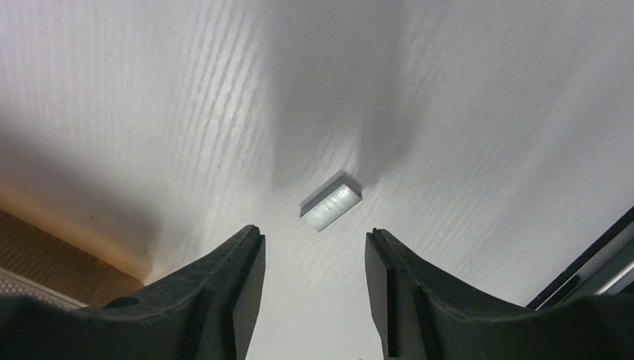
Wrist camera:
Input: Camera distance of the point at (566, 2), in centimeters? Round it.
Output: 12
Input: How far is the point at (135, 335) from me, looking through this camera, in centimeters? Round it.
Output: 5
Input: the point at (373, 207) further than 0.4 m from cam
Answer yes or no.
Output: No
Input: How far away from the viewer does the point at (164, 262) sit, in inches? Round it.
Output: 8
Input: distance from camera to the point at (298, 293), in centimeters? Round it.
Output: 21
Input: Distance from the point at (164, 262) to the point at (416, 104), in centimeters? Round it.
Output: 15
